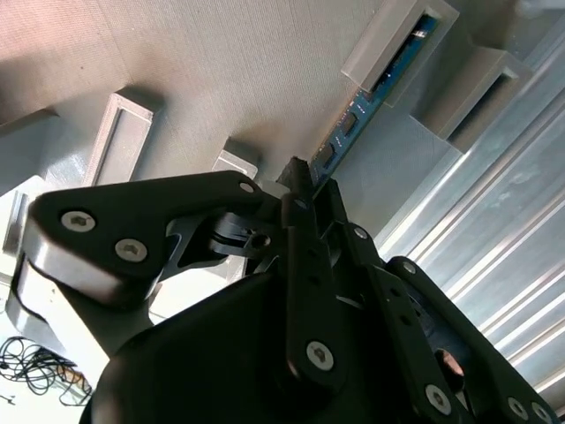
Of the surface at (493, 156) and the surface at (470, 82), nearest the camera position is the surface at (470, 82).
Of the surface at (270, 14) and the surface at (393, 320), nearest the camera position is the surface at (393, 320).
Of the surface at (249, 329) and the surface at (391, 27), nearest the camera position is the surface at (249, 329).
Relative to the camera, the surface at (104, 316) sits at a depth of 7.0 cm.
